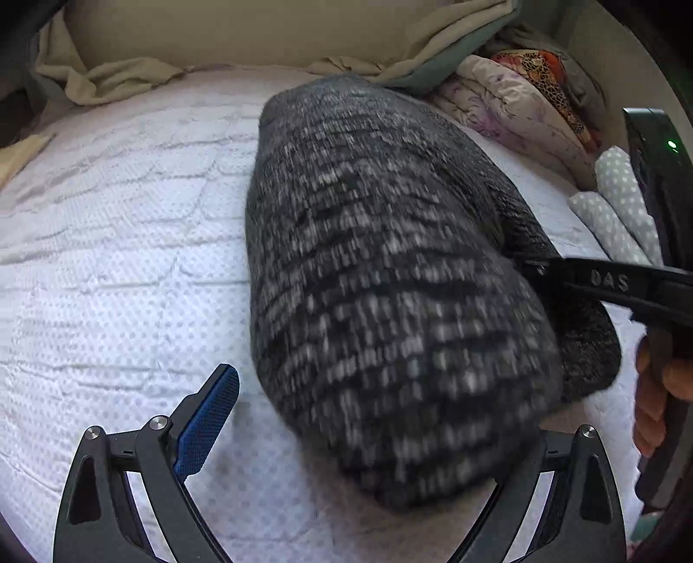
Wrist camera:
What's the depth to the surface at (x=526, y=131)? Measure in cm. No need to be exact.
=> About 39 centimeters.
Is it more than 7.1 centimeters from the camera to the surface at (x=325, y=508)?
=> Yes.
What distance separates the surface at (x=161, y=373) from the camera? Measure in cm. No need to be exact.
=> About 12 centimeters.
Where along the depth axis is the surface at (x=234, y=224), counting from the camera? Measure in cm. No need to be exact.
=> About 21 centimeters.
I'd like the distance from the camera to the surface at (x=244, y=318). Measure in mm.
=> About 157 millimeters.
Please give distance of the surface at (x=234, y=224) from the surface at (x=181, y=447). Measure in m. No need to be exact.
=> About 0.19 meters.
